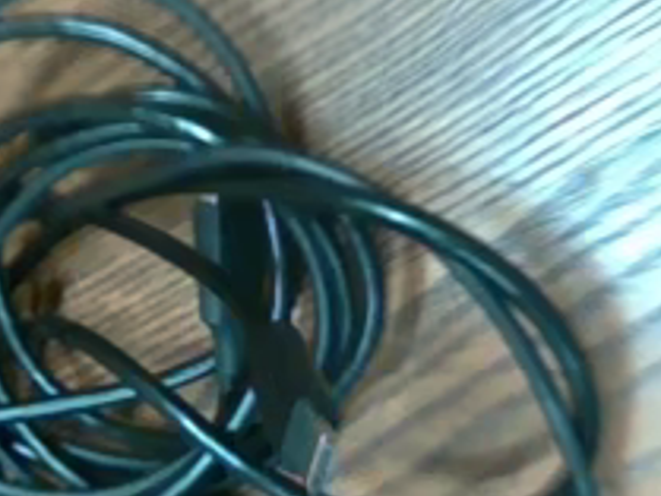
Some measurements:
depth at the point at (577, 459) ... 18 centimeters.
distance from camera to the point at (501, 20) ... 19 centimeters.
farthest of the point at (545, 336) and the point at (61, 121) ... The point at (61, 121).
spatial distance the point at (545, 336) to the point at (396, 169) ... 4 centimeters.
direct distance the point at (61, 121)–the point at (501, 20) ... 9 centimeters.
the point at (517, 494) depth value ... 20 centimeters.
